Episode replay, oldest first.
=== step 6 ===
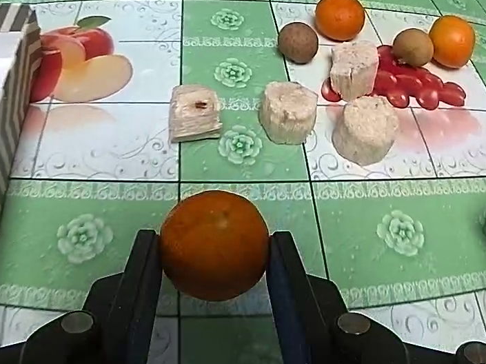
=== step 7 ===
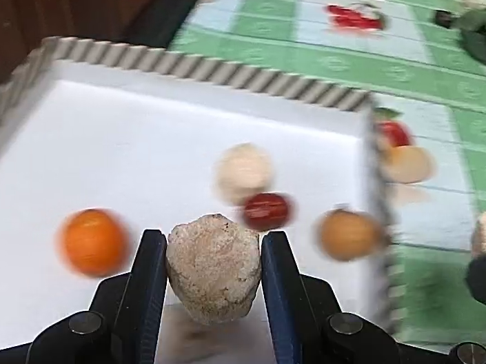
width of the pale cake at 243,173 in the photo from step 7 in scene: 3.3 cm
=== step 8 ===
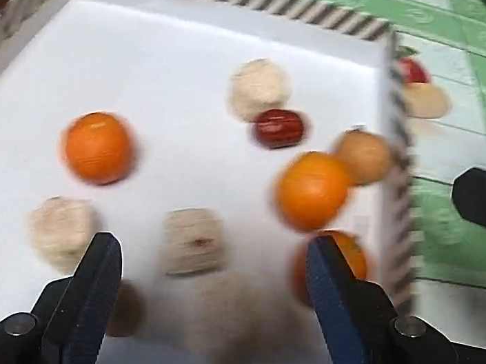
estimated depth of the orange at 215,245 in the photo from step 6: 11.0 cm
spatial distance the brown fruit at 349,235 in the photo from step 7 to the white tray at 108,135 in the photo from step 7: 15.4 cm
